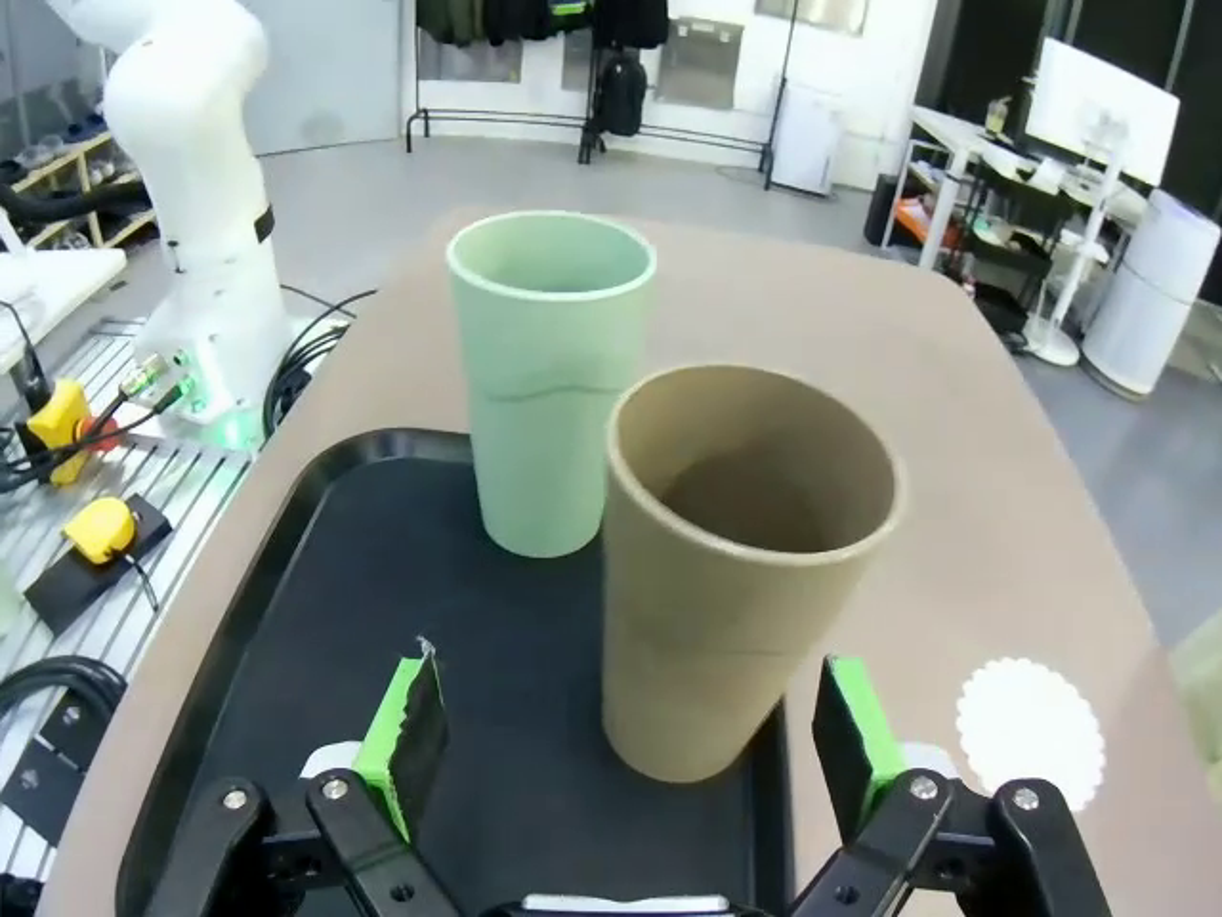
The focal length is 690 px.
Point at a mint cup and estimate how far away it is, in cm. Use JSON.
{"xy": [552, 384], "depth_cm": 27.0}
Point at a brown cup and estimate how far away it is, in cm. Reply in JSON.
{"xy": [743, 564], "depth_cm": 15.9}
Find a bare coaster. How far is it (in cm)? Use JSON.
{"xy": [1032, 730], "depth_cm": 29.8}
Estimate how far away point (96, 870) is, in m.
0.198
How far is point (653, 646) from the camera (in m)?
0.201
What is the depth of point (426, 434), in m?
0.403
